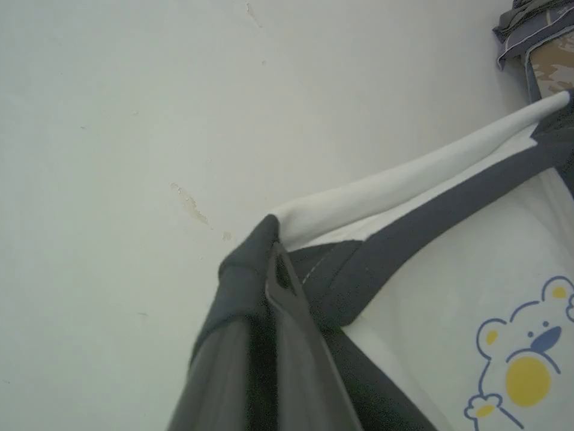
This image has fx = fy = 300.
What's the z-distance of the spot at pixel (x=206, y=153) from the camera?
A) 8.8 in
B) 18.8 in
B)
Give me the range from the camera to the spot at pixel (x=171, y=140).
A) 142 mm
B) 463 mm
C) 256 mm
B)
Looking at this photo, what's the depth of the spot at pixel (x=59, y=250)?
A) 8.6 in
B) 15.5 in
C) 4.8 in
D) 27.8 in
B)
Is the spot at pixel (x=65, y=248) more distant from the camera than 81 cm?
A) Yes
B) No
B)
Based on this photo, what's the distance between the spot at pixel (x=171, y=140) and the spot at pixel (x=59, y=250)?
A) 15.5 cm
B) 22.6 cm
B)
